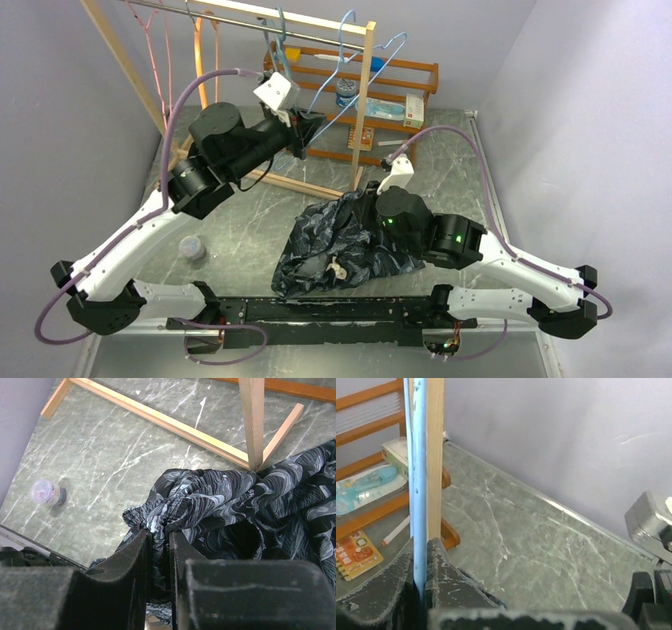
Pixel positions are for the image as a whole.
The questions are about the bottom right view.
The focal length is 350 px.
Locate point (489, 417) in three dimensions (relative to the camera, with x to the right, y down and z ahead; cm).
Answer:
(-3.9, -22.0, 88.4)

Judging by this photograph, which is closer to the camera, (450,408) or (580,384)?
(580,384)

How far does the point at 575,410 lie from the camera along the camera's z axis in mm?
749

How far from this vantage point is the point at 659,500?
228 millimetres

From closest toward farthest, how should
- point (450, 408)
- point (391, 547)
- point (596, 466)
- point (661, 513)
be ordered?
1. point (661, 513)
2. point (391, 547)
3. point (596, 466)
4. point (450, 408)

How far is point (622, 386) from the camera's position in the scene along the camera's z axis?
26.50 inches

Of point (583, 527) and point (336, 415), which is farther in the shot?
point (583, 527)

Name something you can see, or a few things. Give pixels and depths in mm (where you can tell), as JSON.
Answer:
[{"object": "orange wooden shelf", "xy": [358, 396], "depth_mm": 532}, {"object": "wooden post", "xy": [436, 404]}]

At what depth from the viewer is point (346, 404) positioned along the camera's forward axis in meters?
0.513

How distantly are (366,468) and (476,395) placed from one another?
377 millimetres

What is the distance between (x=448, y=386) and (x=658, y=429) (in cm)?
50.7

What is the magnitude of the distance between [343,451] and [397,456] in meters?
0.111

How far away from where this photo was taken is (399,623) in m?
0.067

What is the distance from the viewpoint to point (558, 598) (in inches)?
26.71

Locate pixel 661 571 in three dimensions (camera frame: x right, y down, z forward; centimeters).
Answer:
(10.6, 4.6, 26.1)

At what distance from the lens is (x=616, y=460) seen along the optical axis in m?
0.760

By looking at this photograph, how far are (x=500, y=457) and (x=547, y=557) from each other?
1.067 feet

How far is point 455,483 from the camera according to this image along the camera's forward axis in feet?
2.790
